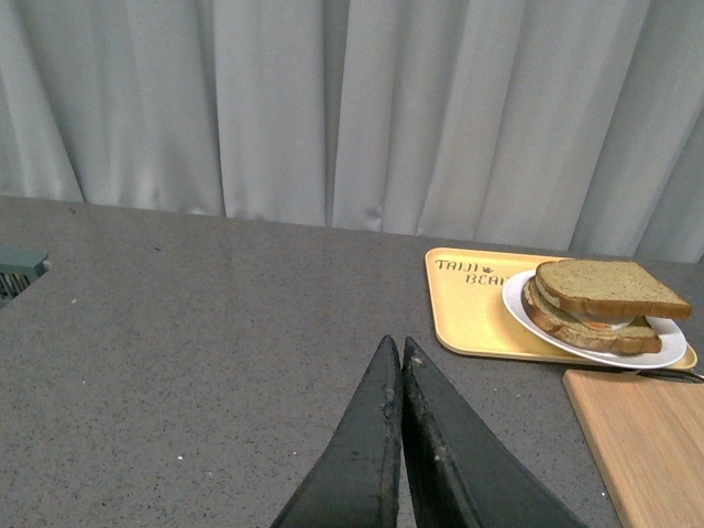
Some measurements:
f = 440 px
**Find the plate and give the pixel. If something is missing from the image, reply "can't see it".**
(667, 352)

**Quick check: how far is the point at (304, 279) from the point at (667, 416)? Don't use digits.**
Forty-four centimetres.

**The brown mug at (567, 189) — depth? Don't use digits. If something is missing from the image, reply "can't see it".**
can't see it

